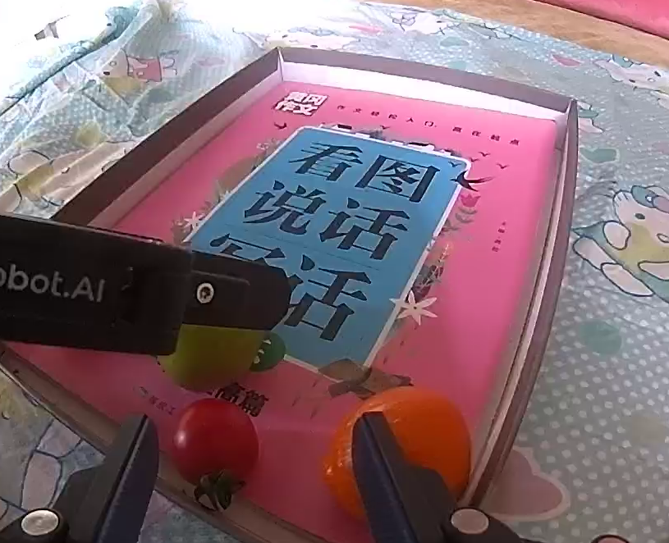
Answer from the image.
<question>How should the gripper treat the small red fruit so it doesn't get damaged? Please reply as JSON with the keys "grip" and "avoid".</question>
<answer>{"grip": "close gently around its sides", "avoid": "squeezing hard or dropping it"}</answer>
<question>For this photo, is the tomato located at <214, 441> or the spot at pixel <664, 71> closer to the camera?</question>
<answer>tomato located at <214, 441></answer>
<question>I need the depth offset of the spot at pixel <392, 94> relative to the spot at pixel <553, 398>, please. (Unit: millimetres) No need to be exact.</question>
<answer>157</answer>
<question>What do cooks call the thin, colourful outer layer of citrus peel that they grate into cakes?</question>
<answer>Zest</answer>
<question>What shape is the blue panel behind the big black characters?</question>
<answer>A rectangle with rounded corners</answer>
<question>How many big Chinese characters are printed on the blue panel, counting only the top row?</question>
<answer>There are two big characters in the top row.</answer>
